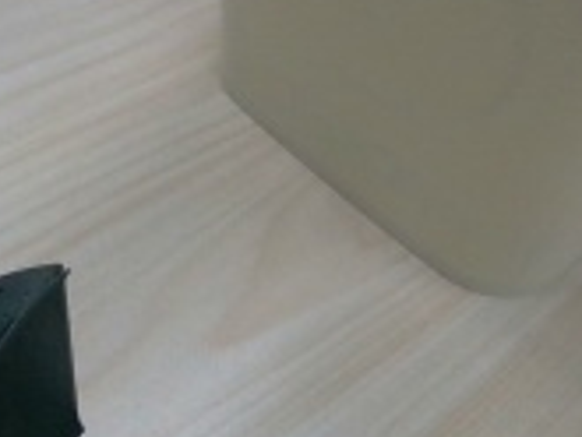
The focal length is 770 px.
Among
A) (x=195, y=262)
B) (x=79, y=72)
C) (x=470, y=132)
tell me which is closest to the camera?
(x=470, y=132)

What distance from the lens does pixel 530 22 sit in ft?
0.539

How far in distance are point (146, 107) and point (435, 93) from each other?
0.107m

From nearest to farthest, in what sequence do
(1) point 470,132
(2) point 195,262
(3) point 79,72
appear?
(1) point 470,132 → (2) point 195,262 → (3) point 79,72

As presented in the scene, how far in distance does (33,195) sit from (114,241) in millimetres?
29

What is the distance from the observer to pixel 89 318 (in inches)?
7.94

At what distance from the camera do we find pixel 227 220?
0.232m

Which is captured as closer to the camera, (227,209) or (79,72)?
(227,209)

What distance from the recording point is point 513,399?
0.205 metres

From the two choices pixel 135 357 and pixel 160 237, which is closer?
pixel 135 357

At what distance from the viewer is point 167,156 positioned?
24.4 centimetres

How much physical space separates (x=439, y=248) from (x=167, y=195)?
0.273 feet

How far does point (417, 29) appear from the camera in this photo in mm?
186

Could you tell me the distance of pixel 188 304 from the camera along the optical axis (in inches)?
8.23

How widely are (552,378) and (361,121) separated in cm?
9.0

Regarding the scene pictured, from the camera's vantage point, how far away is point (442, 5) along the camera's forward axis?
0.177 m

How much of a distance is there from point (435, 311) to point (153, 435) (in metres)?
0.088

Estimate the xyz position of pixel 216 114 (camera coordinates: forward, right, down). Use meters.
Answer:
(0.261, -0.025, -0.035)

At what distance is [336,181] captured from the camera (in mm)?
242

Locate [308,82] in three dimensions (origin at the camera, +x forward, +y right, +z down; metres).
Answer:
(0.229, 0.005, -0.040)

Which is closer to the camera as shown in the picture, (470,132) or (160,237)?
(470,132)

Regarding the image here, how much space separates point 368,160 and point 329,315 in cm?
4.7

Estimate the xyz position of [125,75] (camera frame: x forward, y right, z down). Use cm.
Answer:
(26.7, -5.7, -4.9)
